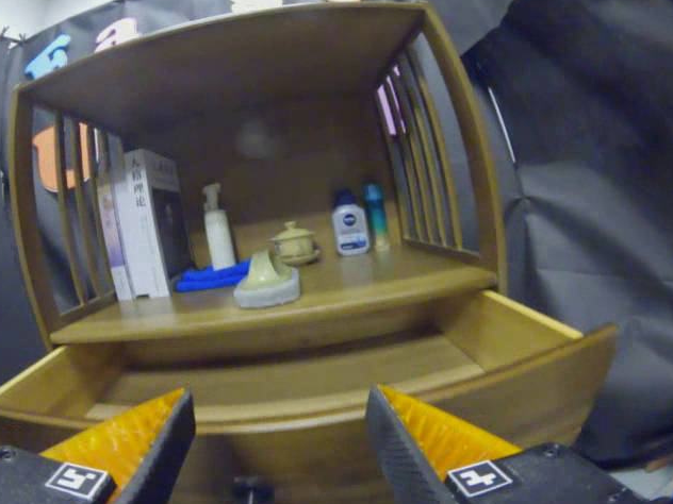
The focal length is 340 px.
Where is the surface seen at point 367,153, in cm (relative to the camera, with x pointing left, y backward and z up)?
(-6.8, -67.1, 22.8)

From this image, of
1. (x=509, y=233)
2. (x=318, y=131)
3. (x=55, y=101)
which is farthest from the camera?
(x=509, y=233)

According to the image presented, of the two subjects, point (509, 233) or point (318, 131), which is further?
point (509, 233)

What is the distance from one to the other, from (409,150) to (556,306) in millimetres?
658

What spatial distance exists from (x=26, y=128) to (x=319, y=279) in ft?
1.631

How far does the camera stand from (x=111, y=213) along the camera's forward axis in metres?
0.470

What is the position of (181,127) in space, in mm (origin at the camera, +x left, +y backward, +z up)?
(315, -623, 307)

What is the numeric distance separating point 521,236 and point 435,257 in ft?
1.871

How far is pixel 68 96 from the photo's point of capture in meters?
0.344

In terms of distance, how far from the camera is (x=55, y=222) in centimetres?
90.6

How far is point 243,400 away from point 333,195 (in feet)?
1.543

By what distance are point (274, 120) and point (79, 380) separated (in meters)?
0.630

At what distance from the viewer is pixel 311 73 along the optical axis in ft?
1.673

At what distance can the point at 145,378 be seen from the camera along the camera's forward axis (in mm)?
412

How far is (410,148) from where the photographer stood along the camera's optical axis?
0.537m

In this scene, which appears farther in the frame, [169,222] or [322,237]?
[322,237]

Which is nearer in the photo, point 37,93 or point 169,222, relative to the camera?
point 37,93

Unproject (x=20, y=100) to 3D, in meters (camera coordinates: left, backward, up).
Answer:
(0.422, -0.267, 0.254)

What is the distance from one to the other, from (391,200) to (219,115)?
16.02 inches

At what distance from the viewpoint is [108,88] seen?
1.235ft

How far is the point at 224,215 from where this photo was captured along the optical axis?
0.618 m

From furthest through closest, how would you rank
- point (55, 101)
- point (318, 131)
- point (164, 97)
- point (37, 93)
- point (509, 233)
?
point (509, 233), point (318, 131), point (164, 97), point (55, 101), point (37, 93)

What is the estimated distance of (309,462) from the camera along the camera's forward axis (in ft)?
0.504
